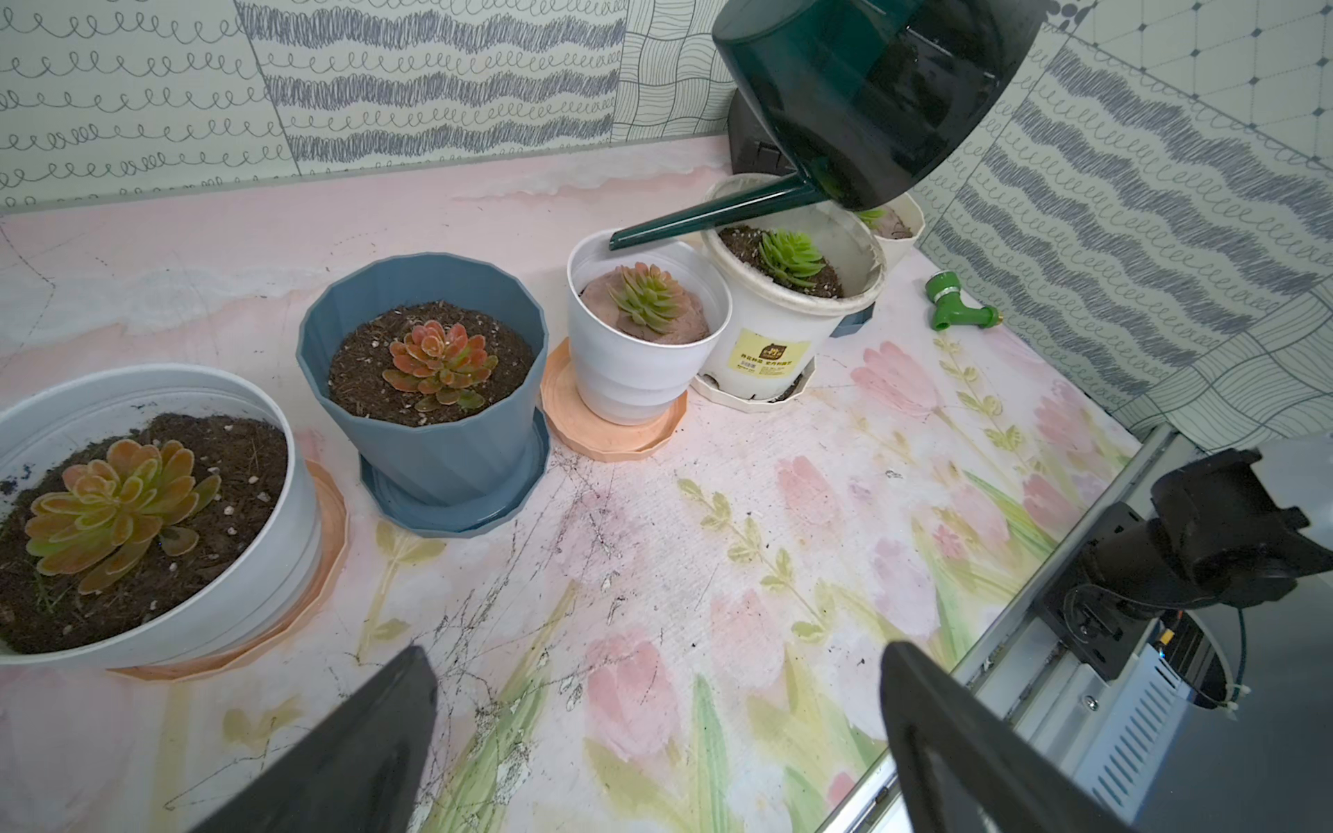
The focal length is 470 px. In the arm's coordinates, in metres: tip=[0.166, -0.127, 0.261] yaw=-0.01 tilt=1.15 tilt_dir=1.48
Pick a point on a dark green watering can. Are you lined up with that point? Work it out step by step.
Dark green watering can: at (865, 94)
Spot straight below the gripper: (583, 761)
Offset right in the image ≈ 0.117 m
Offset up in the image ≈ 0.279 m
Image right, in the arm's axes = (cos(yaw), sin(yaw)) = (cos(-0.01), sin(-0.01)) = (1.000, -0.010)
Image up, in the arm's axes = (-sin(yaw), cos(yaw)) = (0.010, 1.000)
Move = offset right × image right + offset up × image up = 0.117 × (1.000, -0.010) + 0.279 × (0.010, 1.000) = (0.120, 0.278) m
Target = tip + move = (0.166, -0.127) + (0.120, 0.278) = (0.286, 0.151) m
Distance to move = √(0.120² + 0.278²) = 0.303 m
Lined up (within 0.02 m)? 0.303 ≥ 0.02, so no
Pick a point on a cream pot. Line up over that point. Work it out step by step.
Cream pot: at (785, 333)
Spot straight below the gripper: (583, 761)
Offset right in the image ≈ 0.134 m
Offset up in the image ≈ 0.268 m
Image right, in the arm's axes = (cos(yaw), sin(yaw)) = (cos(-0.01), sin(-0.01)) = (1.000, -0.010)
Image up, in the arm's axes = (-sin(yaw), cos(yaw)) = (0.010, 1.000)
Move = offset right × image right + offset up × image up = 0.134 × (1.000, -0.010) + 0.268 × (0.010, 1.000) = (0.137, 0.267) m
Target = tip + move = (0.166, -0.127) + (0.137, 0.267) = (0.303, 0.140) m
Distance to move = √(0.137² + 0.267²) = 0.300 m
Lined up already (within 0.02 m)? 0.300 ≥ 0.02, so no
